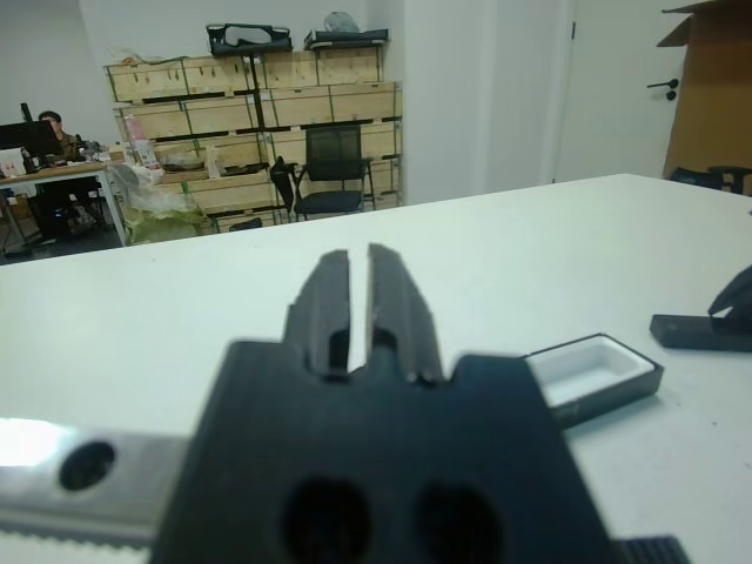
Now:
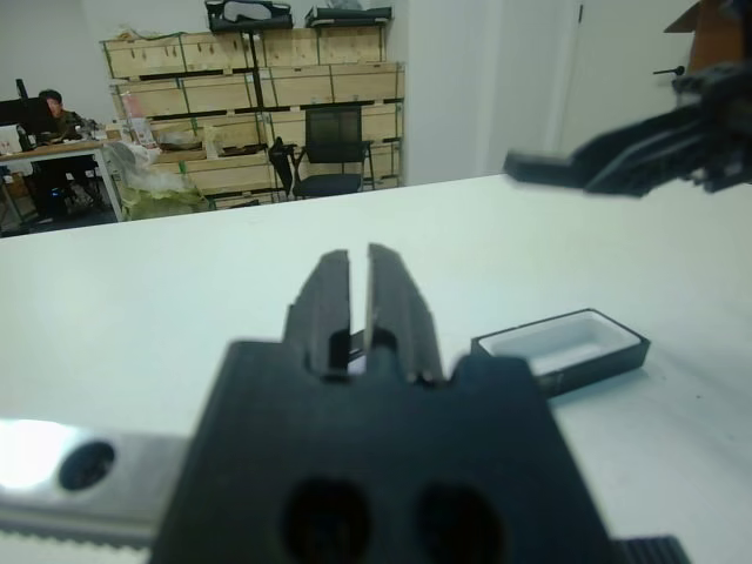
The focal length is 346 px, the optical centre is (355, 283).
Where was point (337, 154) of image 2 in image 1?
[337, 171]
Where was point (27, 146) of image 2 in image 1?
[31, 168]
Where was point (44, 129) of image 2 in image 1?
[48, 152]
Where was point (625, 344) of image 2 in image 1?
[639, 371]
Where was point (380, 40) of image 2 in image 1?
[377, 61]
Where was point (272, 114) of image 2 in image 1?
[272, 134]
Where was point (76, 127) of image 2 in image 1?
[80, 149]
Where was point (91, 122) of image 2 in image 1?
[94, 144]
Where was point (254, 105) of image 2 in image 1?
[255, 125]
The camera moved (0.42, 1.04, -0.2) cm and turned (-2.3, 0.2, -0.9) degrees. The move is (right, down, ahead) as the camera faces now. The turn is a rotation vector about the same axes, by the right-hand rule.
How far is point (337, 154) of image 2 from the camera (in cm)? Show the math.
Same point in image 1: (337, 171)
Lens distortion: small
Without the rotation = (337, 171) rotated by (2.3, -0.2, 0.9) degrees = (337, 155)
Disparity in y = 155 - 154 = 1 px, too small to triangulate
Depth by eye ≈ 253.6 cm
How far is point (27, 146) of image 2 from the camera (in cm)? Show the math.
Same point in image 1: (31, 168)
Lens distortion: too large to triangulate
Depth by eye ≈ 285.1 cm
